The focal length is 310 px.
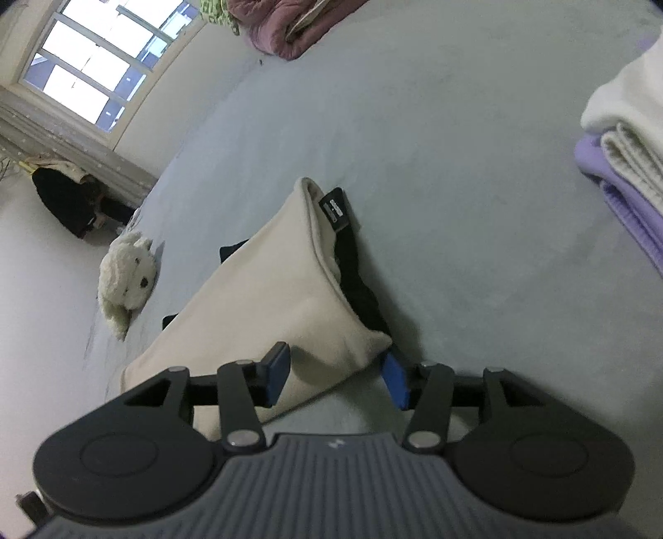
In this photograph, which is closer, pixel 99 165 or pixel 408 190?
pixel 408 190

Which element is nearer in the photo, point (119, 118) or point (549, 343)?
point (549, 343)

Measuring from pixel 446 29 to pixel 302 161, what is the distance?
230 mm

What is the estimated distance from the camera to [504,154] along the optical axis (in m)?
0.15

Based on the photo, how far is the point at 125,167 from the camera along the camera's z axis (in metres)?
1.99

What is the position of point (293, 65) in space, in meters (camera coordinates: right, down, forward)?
(-0.088, -0.462, 0.560)

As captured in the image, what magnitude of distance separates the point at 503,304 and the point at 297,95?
449 millimetres

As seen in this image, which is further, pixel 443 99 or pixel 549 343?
pixel 443 99

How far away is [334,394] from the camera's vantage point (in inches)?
6.23

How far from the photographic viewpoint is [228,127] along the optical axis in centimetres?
66.4

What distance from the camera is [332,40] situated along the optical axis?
476mm

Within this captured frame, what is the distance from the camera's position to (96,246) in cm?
204.9

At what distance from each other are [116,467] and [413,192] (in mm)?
198

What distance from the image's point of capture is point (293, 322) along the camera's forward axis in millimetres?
161

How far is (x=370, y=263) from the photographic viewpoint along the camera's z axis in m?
0.19

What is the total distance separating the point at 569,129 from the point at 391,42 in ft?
0.95

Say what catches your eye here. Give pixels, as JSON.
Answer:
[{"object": "cream garment", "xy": [269, 299]}]

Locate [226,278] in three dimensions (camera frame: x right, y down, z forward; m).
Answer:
(-0.092, 0.003, 0.253)
